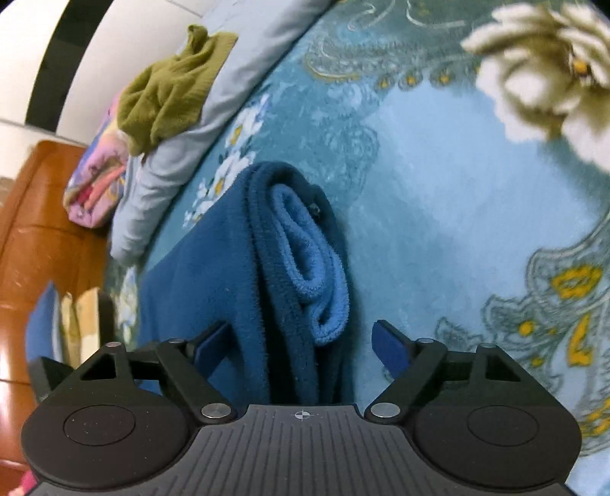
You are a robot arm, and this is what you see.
Input: Which one is closer up, point (x=357, y=400) or the olive garment at (x=168, y=92)? Return JSON.
Output: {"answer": "point (x=357, y=400)"}
Input: Estimate the distance that separates point (x=357, y=400) and point (x=242, y=141). (Unit: cm) Return JSON.
Output: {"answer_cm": 32.3}
Input: what is distance of point (x=439, y=82) to the camera
(Unit: cm) Return JSON.
Output: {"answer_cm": 15.7}
Input: Tell me the distance from the camera to point (x=526, y=173). (Unit: cm) Return JSON.
Output: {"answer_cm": 11.3}
